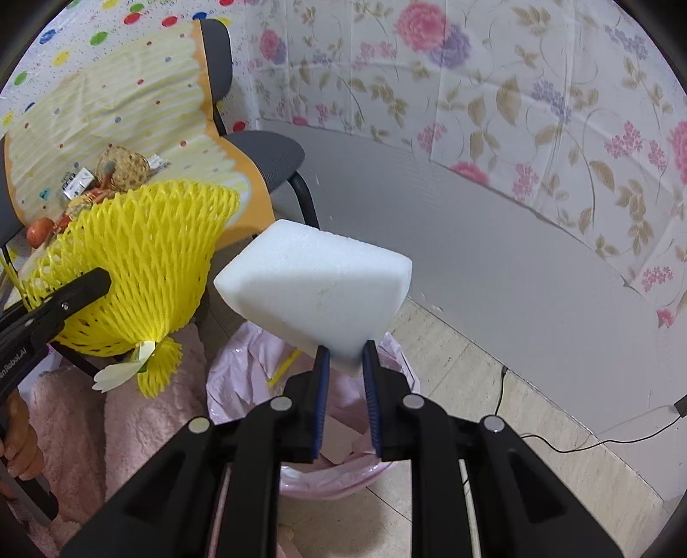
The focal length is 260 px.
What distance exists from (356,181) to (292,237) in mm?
538

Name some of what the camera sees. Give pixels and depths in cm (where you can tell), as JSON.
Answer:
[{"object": "white foam block", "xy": [314, 292], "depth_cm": 13.2}, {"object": "pink fluffy rug", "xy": [129, 429]}, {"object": "grey board", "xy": [472, 241], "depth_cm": 48.4}, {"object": "pink bag", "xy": [241, 365], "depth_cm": 34.5}, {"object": "black cable", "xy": [569, 451]}]

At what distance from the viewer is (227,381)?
32.8cm

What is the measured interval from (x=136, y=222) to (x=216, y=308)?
679mm

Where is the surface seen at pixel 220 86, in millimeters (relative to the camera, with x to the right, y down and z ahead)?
(-276, -461, 418)

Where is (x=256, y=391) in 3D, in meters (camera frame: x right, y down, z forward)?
(-0.138, 0.162, 0.387)

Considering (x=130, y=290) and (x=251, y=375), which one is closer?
(x=130, y=290)

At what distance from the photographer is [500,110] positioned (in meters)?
0.289

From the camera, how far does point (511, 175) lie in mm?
346

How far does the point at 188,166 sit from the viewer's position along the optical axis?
1.154ft

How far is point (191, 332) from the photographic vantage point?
0.479m

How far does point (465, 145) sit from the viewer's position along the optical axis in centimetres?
37.7

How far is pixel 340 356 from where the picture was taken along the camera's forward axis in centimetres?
11.7

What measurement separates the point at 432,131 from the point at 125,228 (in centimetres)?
48.7

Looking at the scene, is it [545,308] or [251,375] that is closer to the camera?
[251,375]

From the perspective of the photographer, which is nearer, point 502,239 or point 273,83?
point 502,239

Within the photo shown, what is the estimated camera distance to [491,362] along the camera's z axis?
60.6 cm

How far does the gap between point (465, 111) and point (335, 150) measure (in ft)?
1.202
